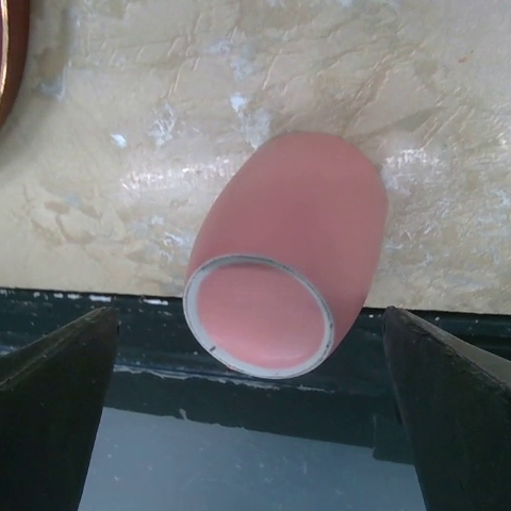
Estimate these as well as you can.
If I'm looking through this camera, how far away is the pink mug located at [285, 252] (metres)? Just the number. 0.158
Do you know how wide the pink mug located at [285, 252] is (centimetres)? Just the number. 7.0
